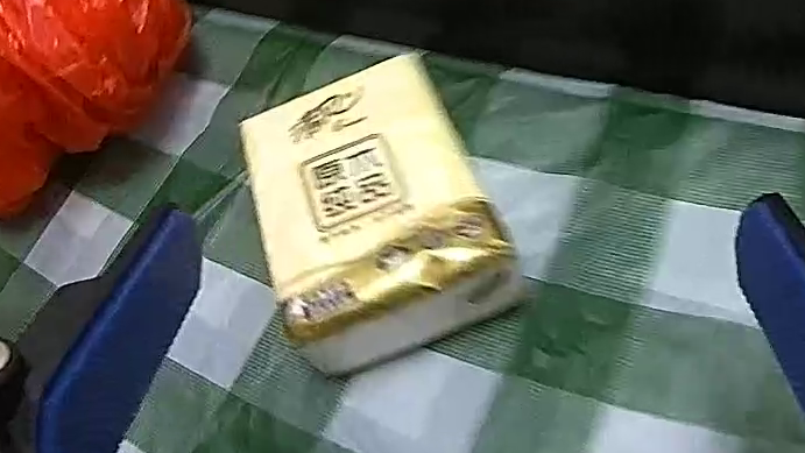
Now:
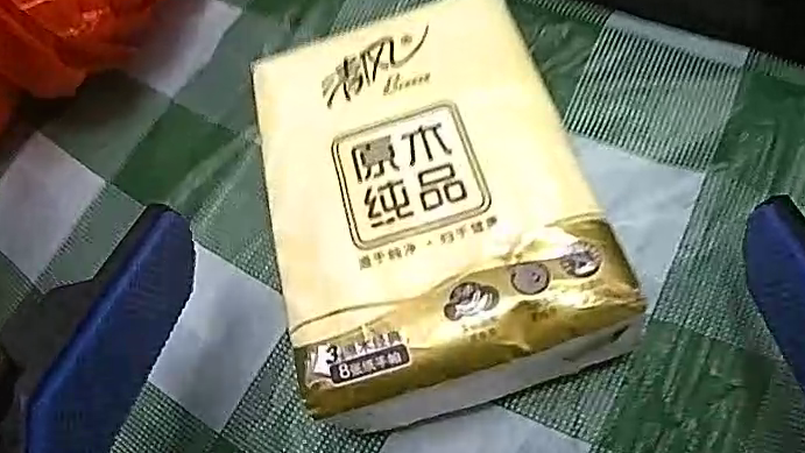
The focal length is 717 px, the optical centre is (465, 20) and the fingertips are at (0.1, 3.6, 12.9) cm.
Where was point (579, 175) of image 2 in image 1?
[471, 175]
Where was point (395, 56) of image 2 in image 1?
[341, 106]
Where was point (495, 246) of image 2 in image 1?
[411, 222]
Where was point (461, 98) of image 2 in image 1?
[387, 130]
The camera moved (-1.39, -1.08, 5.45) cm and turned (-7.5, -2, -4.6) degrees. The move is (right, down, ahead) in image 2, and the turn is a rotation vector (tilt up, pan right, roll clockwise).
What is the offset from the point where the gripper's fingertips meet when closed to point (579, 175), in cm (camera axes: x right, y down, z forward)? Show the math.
Match in image 1: (471, 175)
Lens distortion: small
Without the rotation = (471, 175) rotated by (7.5, 2, 4.6) degrees = (487, 80)
Shift in y = 80 - 175 = -95 px
Pixels from centre = 80 - 20 = 60 px
Depth = (focal length * move down - pixels from centre * move ahead) / shift = (717 * (-1.08) - 60 * 5.45) / (-95) = (-774.36 - 327) / (-95) = -1101.36 / (-95) = 11.6 cm
Right of the camera = (x - centre x) * depth / focal length = (579 - 465) * 11.6 / 717 = 1.8 cm
Down from the camera = (y - centre y) * depth / focal length = (175 - 20) * 11.6 / 717 = 2.5 cm
From the fingertips = (right, down, depth) - fingertips = (1.8, 2.5, 11.6) - (0.1, 3.6, 12.9) = (1.7, -1.1, -1.3) cm
Between the fingers? maybe
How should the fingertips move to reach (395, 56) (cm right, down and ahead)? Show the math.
Match in image 1: (341, 106)
Lens distortion: small
Without the rotation = (341, 106) rotated by (7.5, 2, 4.6) degrees = (365, 3)
Shift in y = 3 - 56 = -53 px
Pixels from centre = 3 - 20 = -17 px
Depth = (focal length * move down - pixels from centre * move ahead) / shift = (717 * (-1.08) - (-17) * 5.45) / (-53) = (-774.36 - (-92.65)) / (-53) = -681.71 / (-53) = 12.9 cm
Right of the camera = (x - centre x) * depth / focal length = (395 - 465) * 12.9 / 717 = -1.3 cm
Down from the camera = (y - centre y) * depth / focal length = (56 - 20) * 12.9 / 717 = 0.6 cm
From the fingertips = (right, down, depth) - fingertips = (-1.3, 0.6, 12.9) - (0.1, 3.6, 12.9) = (-1.4, -3.0, 0.0) cm
Between the fingers? no
